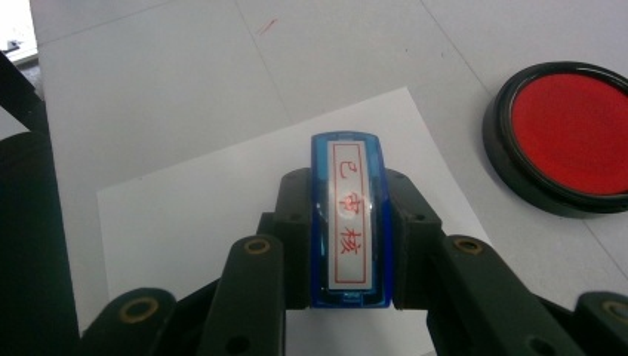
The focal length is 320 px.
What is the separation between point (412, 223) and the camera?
2.88 inches

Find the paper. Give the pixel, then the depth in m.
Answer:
[206,215], 0.136 m

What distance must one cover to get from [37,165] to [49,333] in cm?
9.8

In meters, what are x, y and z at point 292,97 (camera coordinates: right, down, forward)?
(-0.010, -0.039, 0.155)

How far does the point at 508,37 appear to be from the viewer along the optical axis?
16.4cm

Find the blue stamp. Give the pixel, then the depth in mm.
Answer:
(350, 223), 82 mm

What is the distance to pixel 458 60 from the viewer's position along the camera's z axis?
0.524 ft

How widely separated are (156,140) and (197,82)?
35mm

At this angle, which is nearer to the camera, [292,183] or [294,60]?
[292,183]

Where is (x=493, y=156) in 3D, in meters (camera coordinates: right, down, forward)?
(0.078, -0.009, 0.138)

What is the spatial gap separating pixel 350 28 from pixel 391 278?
13.5 cm

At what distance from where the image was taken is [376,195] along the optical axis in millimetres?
85

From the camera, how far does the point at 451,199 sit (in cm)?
13.6

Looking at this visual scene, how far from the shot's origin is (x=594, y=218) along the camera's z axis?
13.1cm

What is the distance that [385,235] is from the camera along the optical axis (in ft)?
0.27

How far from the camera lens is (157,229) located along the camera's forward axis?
135mm

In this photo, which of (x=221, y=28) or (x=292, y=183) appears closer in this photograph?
(x=292, y=183)

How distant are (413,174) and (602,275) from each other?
0.08 metres

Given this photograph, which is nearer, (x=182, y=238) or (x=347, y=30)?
(x=182, y=238)
